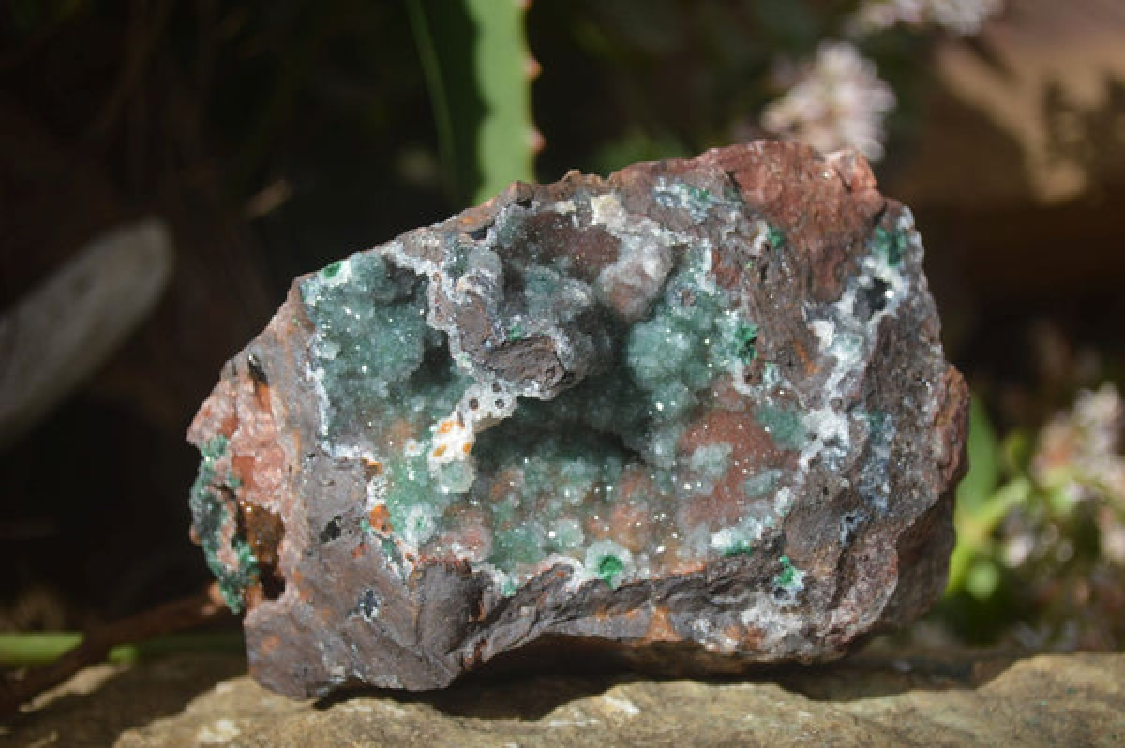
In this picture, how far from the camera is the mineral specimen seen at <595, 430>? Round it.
Depth: 0.28 m.
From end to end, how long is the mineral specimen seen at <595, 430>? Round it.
close to 0.12 m
